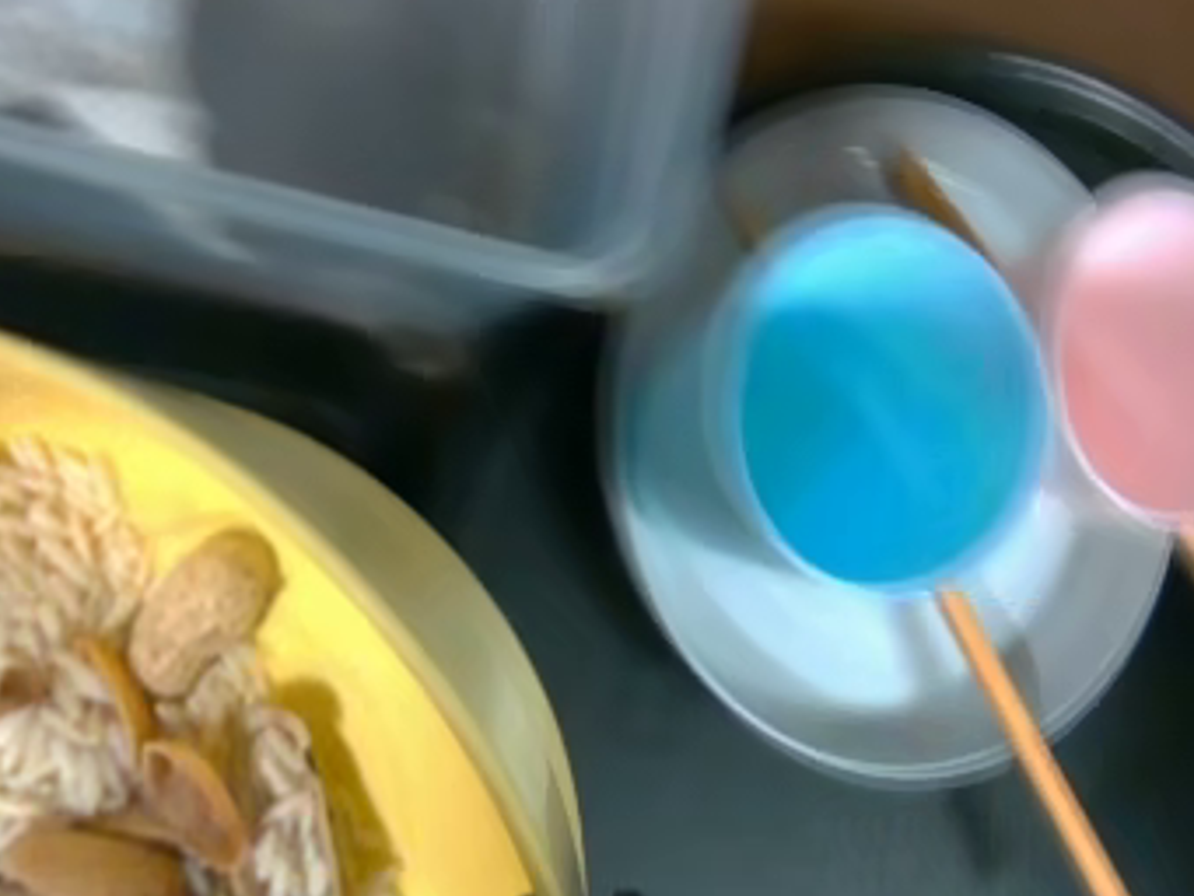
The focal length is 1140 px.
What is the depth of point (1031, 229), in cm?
33.8
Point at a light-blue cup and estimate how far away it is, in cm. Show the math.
Pixel: (845, 449)
Endpoints: (722, 295), (995, 541)
Apparent span = sqrt((995 - 722)^2 + (541 - 295)^2) = 367 px
Real span ≈ 7.6 cm
Depth = focal length * real span / apparent span = 1140 * 7.6 / 367 = 23.6 cm
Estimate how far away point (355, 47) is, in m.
0.28
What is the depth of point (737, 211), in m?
0.31
